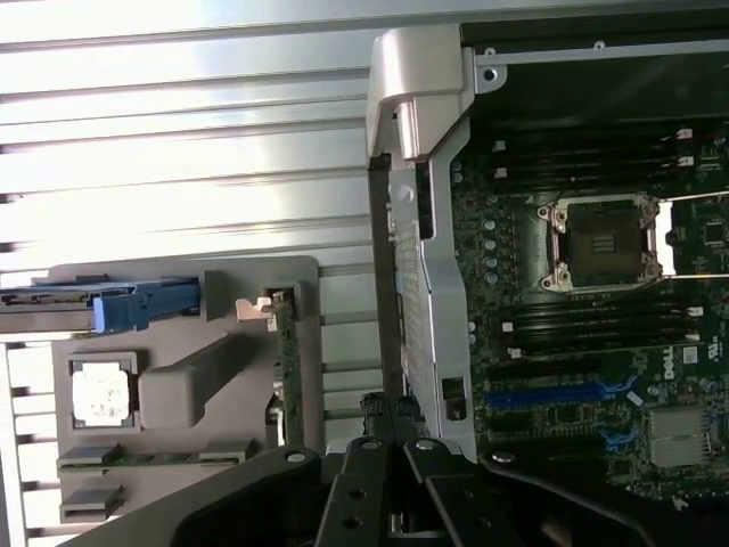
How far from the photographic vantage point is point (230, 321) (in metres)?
0.364

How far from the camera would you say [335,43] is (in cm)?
35.8

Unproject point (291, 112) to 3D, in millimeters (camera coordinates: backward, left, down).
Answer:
(-362, 58, -135)

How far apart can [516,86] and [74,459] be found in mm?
400

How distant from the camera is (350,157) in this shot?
36.3 cm

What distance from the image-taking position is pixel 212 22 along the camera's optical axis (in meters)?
0.357

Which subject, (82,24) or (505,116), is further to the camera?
(82,24)

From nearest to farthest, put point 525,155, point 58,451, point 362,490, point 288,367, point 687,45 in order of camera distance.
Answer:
point 362,490
point 687,45
point 288,367
point 525,155
point 58,451

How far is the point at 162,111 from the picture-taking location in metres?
0.362

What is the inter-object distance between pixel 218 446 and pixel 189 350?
0.080m

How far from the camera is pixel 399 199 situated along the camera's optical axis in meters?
0.215

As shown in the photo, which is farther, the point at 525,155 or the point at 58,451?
the point at 58,451

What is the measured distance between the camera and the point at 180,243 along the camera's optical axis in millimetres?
367

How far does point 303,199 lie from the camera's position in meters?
0.366

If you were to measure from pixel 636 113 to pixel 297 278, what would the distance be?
0.281m

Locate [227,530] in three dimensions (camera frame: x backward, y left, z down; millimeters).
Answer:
(-86, 26, 49)

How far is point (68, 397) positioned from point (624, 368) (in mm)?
447

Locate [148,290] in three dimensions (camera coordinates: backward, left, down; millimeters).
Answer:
(-247, 119, 6)

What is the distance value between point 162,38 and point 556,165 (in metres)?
0.330

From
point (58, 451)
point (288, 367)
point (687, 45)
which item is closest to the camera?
point (687, 45)

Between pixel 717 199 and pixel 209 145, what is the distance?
40.9 cm

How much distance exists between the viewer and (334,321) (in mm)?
370

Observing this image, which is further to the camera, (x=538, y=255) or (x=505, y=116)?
(x=538, y=255)
